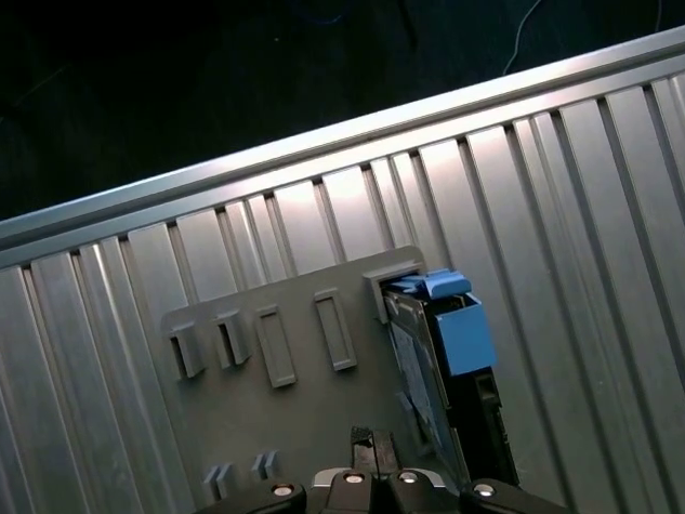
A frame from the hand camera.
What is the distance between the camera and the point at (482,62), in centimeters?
Somewhere near 115.5cm.

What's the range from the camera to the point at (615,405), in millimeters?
About 335mm.

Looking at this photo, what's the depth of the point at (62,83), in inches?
Its depth is about 45.2in.

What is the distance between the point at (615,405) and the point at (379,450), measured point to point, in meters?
My estimate is 0.289m.

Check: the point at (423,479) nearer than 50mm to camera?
no

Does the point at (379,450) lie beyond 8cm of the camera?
yes

